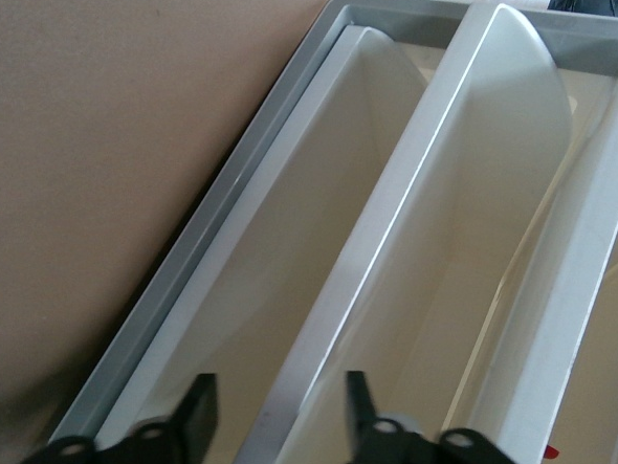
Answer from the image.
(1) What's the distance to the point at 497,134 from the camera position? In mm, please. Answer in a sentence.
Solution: Seen from the camera, the point at 497,134 lies at a depth of 215 mm.
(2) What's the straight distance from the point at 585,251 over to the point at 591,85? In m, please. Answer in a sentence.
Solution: The real-world distance between the point at 585,251 and the point at 591,85 is approximately 0.094 m.
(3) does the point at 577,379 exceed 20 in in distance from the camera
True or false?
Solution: false
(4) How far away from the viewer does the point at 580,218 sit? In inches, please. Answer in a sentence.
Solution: In camera coordinates, the point at 580,218 has a depth of 5.5 in.
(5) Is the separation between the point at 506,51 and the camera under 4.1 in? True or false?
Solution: false
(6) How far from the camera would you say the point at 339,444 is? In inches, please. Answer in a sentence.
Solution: The point at 339,444 has a depth from the camera of 7.7 in.
